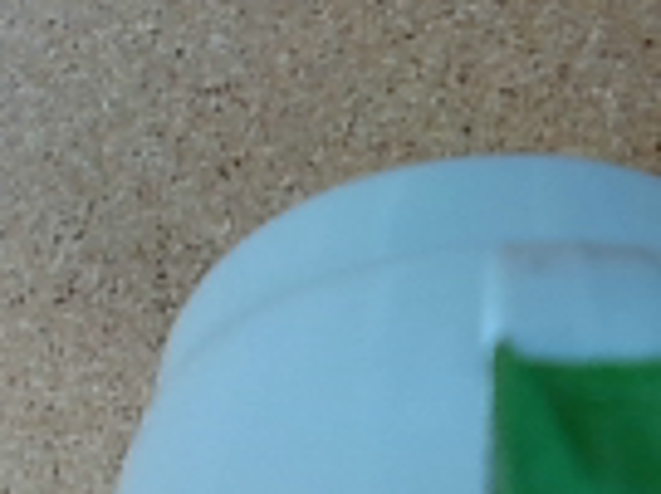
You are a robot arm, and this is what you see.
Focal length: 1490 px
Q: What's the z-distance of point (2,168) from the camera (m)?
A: 0.319 m
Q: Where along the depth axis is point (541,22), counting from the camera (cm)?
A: 28.9 cm
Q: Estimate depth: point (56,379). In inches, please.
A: 13.8 in
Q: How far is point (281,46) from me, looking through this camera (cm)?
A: 29.7 cm
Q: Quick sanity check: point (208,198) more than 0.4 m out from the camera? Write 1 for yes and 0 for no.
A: 0
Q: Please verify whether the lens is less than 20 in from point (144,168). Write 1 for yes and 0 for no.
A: 1
